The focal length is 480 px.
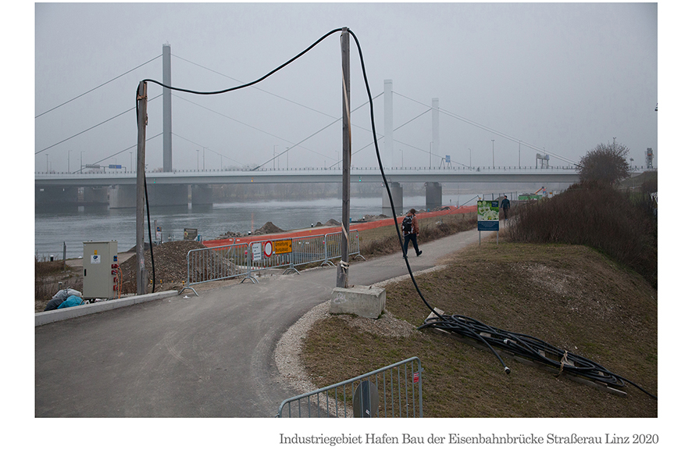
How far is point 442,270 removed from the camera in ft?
46.0

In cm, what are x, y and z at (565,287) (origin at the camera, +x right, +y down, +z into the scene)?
(695, 177, 1516)

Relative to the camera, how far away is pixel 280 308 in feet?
31.8

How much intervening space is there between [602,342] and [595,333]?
1.90ft

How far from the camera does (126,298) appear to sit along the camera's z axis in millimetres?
9828

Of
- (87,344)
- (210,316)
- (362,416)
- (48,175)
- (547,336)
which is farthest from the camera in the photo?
(48,175)

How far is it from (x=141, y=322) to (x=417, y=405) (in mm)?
5312

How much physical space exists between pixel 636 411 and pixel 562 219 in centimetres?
1475

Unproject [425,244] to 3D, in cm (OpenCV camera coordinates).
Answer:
(366, 56, 2203)

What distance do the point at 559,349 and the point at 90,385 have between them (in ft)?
28.5

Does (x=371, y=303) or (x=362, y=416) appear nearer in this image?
(x=362, y=416)

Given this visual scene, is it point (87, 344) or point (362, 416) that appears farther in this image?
point (87, 344)

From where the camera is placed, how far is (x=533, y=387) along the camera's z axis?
27.3 ft

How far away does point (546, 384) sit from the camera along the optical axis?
8594 mm

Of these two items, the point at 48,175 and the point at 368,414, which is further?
the point at 48,175

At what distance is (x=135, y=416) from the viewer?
5211mm

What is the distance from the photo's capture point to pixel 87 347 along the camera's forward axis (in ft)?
23.9

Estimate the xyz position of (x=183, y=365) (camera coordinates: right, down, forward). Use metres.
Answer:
(-2.25, 1.85, 6.59)

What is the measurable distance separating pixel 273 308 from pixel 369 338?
2.56 meters

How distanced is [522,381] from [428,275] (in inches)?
201

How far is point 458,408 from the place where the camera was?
20.5ft

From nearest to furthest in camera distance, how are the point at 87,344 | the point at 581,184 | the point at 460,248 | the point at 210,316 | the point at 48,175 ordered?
the point at 87,344 → the point at 210,316 → the point at 460,248 → the point at 581,184 → the point at 48,175

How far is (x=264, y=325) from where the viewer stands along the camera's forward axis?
28.0ft
